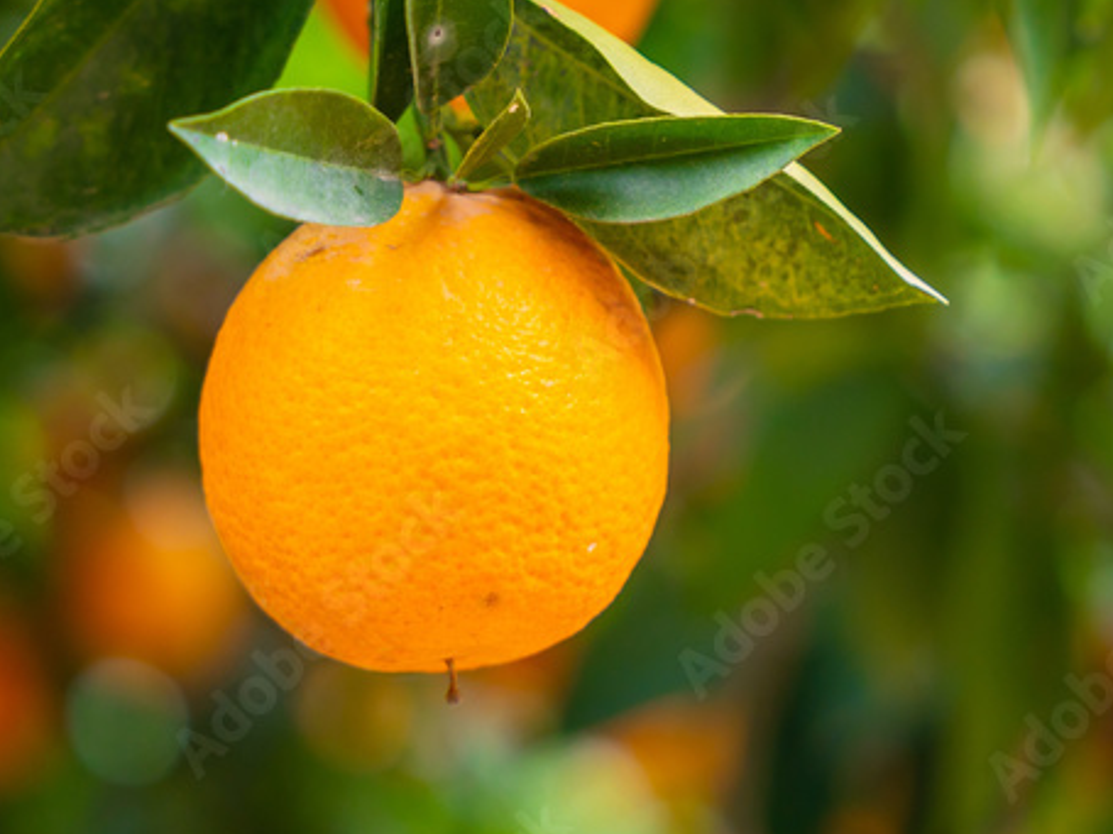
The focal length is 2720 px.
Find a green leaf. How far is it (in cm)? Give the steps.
Position in the image: (727, 236)
Endpoints: (512, 40), (879, 309)
Apparent span = √((879 - 512)² + (309 - 40)²) = 455 px
Actual span ≈ 7.0 cm
Distance from the camera = focal length · actual span / apparent span = 2720 · 7.0 / 455 = 41.8 cm
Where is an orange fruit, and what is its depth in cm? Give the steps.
Position in the image: (436, 434)
Endpoints: (333, 654), (539, 209)
Apparent span = √((539 - 333)² + (654 - 209)²) = 490 px
Actual span ≈ 7.4 cm
Distance from the camera = focal length · actual span / apparent span = 2720 · 7.4 / 490 = 41.1 cm
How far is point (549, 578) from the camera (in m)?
0.42
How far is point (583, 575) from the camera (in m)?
0.42
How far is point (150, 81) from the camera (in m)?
0.44
